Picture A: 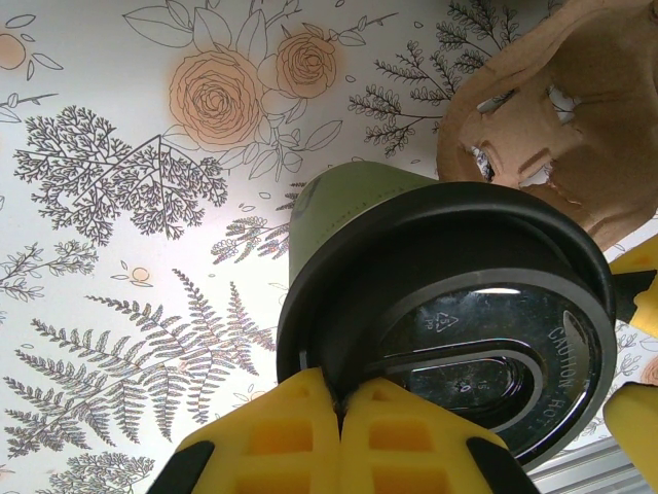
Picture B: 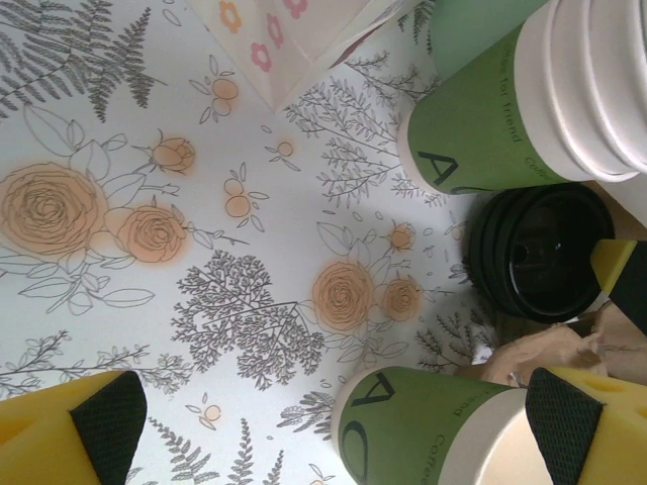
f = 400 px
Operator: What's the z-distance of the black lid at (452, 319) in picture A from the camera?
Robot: roughly 3.4 inches
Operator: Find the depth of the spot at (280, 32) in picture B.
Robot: roughly 6.6 inches
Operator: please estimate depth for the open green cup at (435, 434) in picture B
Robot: roughly 5.7 inches
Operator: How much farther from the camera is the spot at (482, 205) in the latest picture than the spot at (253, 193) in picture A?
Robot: 3.7 inches
